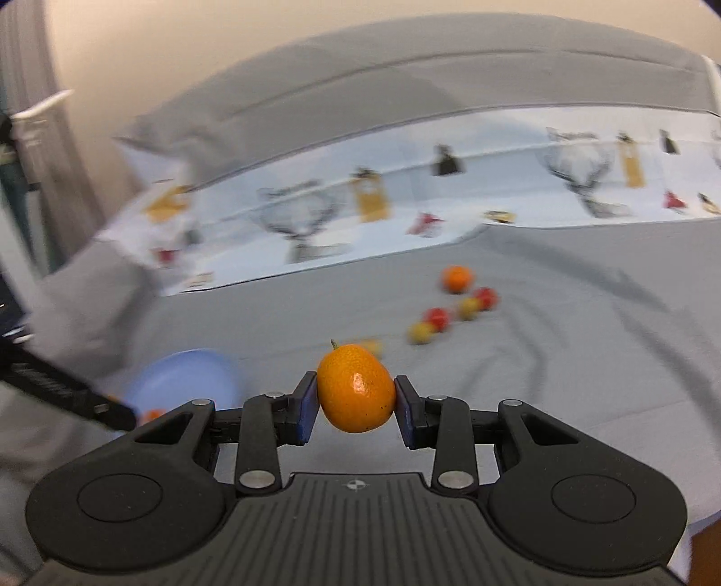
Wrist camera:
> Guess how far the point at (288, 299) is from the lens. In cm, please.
53.9 cm.
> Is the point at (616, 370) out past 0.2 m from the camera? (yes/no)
Yes.
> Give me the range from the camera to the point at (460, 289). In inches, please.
17.6 in.
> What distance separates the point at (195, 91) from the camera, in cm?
59.0 cm.
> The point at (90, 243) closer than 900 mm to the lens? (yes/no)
Yes.
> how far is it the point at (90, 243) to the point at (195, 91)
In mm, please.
404 mm.
